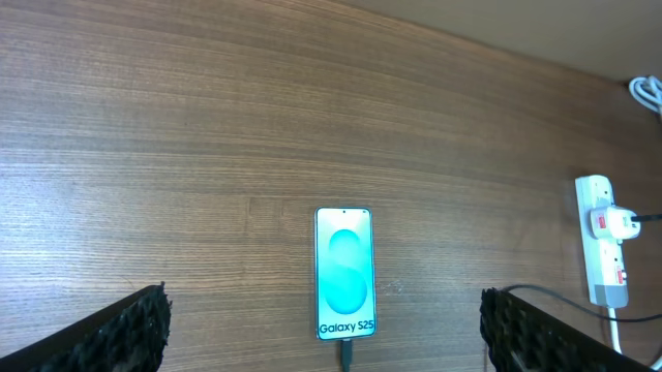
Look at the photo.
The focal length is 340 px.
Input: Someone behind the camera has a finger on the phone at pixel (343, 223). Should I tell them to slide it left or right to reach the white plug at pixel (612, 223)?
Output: right
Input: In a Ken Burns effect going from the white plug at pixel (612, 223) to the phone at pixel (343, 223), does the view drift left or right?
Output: left
